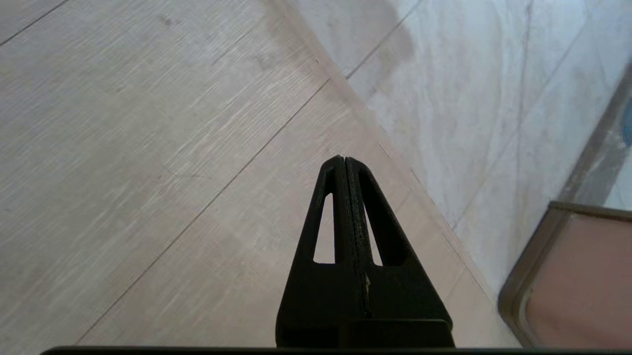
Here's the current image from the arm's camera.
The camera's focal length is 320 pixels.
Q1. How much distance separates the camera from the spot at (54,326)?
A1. 25.4 cm

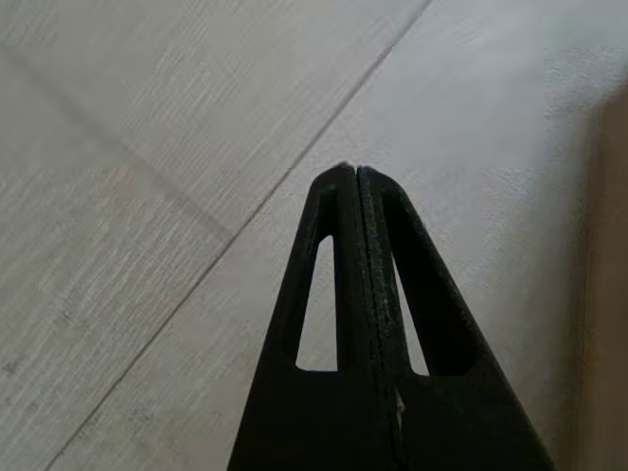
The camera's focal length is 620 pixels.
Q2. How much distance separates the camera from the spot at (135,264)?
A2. 27.8 cm

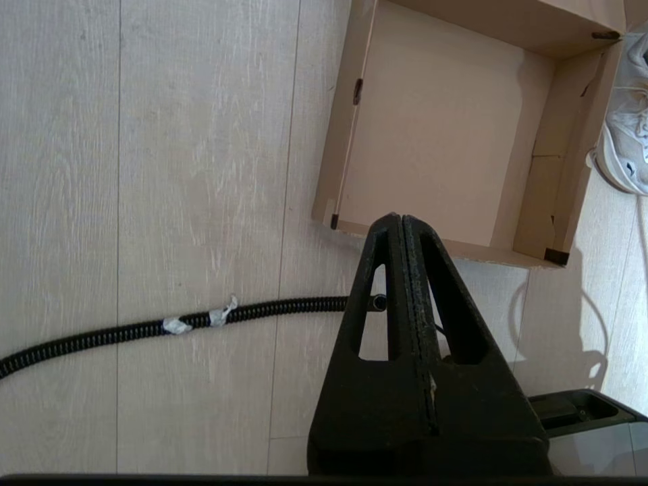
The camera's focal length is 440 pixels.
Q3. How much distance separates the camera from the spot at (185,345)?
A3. 64.2 cm

